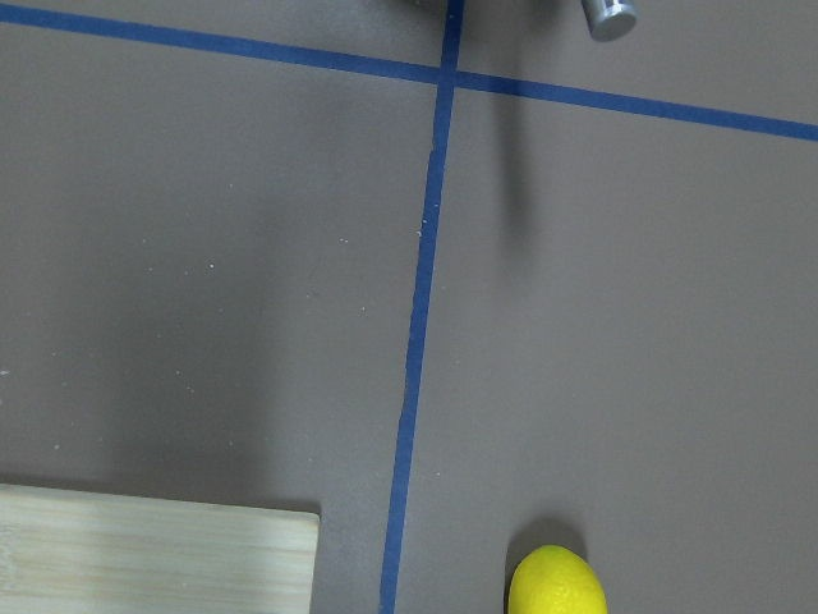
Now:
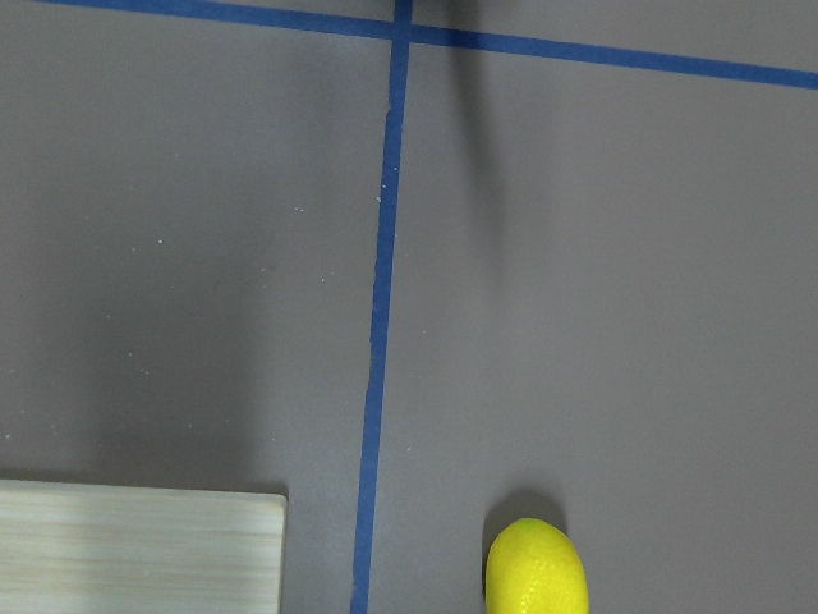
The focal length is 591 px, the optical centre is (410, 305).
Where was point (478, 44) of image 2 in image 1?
[519, 91]
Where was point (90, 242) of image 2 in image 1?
[144, 264]
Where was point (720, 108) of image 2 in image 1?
[745, 158]
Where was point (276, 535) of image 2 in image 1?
[310, 552]
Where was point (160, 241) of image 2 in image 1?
[211, 265]
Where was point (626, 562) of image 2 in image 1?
[644, 592]
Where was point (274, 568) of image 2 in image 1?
[305, 585]
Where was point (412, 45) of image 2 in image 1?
[456, 90]
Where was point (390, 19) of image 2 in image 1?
[437, 65]
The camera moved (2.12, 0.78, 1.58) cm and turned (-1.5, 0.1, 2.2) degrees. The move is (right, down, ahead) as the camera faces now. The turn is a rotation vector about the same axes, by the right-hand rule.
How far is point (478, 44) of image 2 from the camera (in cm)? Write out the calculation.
Same point in image 1: (519, 91)
Lens distortion: small
Corrected for the turn = (519, 91) rotated by (1.5, -0.1, -2.2) degrees = (510, 69)
Disparity in x = 510 - 478 = 32 px
Pixels from centre = 510 - 410 = 100 px
Depth = (focal length · move right - pixels from centre · move ahead) / disparity = (591 · 2.12 - 100 · 1.58) / 32 = (1252.92 - 158) / 32 = 1094.92 / 32 = 34.2 cm
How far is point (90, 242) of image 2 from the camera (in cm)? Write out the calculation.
Same point in image 1: (144, 264)
Lens distortion: small
Corrected for the turn = (144, 264) rotated by (1.5, -0.1, -2.2) degrees = (141, 259)
Disparity in x = 141 - 90 = 51 px
Pixels from centre = 141 - 410 = -269 px
Depth = (focal length · move right - pixels from centre · move ahead) / disparity = (591 · 2.12 - (-269) · 1.58) / 51 = (1252.92 - (-425.02)) / 51 = 1677.94 / 51 = 32.9 cm
